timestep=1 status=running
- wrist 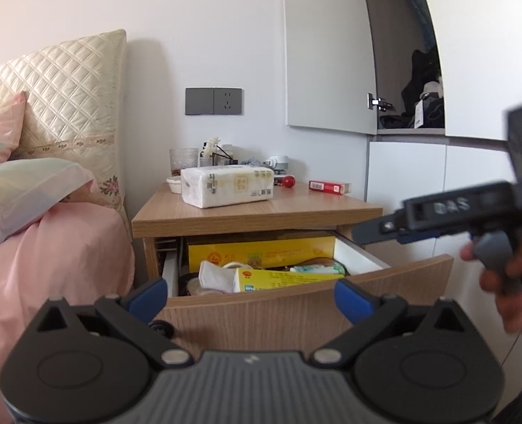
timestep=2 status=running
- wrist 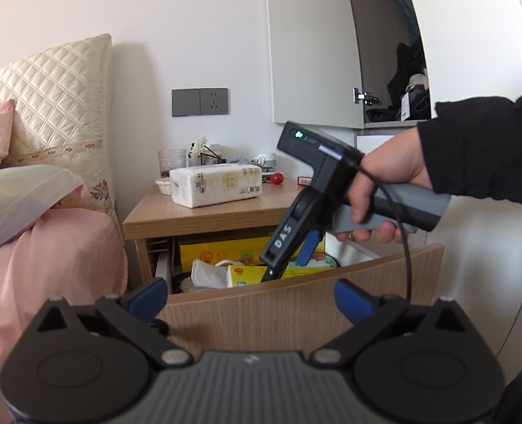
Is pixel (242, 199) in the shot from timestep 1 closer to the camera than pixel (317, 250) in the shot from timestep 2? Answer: yes
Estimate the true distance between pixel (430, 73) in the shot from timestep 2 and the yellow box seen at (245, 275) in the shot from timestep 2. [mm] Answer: 674 millimetres
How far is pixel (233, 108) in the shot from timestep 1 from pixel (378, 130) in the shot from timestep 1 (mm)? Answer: 517 millimetres
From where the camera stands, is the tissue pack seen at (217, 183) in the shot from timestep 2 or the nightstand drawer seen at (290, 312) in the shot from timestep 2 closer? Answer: the nightstand drawer
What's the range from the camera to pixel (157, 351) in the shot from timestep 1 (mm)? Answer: 59 millimetres
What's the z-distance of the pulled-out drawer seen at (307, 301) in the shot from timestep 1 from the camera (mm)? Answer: 212 millimetres
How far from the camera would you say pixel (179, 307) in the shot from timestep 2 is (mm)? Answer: 185 millimetres
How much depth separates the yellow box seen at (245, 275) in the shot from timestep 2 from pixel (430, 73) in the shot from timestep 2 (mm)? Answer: 176 millimetres
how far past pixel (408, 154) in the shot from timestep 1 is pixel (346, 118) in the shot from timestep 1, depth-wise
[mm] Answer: 128 millimetres
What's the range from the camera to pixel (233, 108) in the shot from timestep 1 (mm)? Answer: 741 millimetres
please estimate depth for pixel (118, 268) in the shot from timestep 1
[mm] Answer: 456 millimetres
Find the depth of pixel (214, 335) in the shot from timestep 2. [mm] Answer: 200 millimetres
